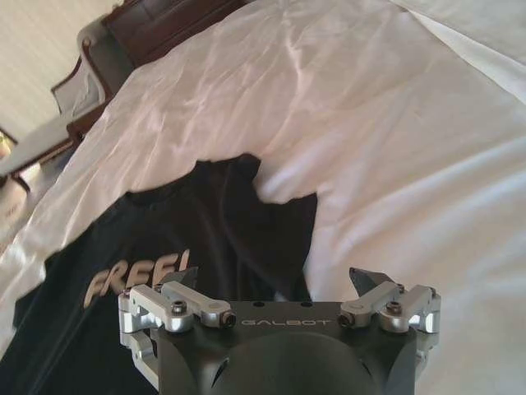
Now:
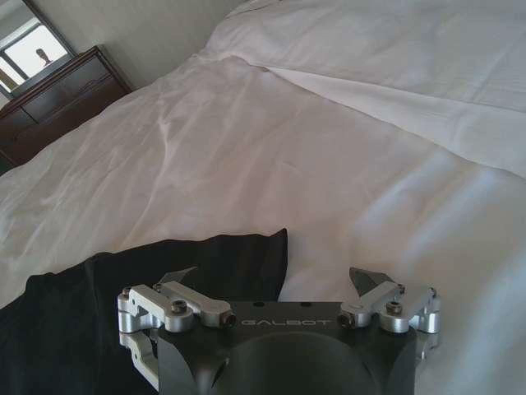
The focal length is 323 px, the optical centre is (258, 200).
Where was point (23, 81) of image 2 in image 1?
out of view
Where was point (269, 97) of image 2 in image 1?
[404, 43]
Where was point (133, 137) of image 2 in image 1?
[262, 57]
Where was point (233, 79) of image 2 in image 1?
[368, 14]
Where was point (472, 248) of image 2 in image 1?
out of view
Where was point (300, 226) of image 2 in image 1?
[417, 163]
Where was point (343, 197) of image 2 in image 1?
[456, 148]
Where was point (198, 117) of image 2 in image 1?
[331, 50]
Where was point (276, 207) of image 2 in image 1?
[400, 146]
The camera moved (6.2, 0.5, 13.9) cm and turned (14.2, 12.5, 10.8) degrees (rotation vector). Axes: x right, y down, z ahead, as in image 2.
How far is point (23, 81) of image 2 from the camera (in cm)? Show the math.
Match in image 1: out of view, so can't triangulate
Depth: about 271.1 cm
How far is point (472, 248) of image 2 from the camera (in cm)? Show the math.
Match in image 1: out of view, so can't triangulate
Depth: about 17.3 cm
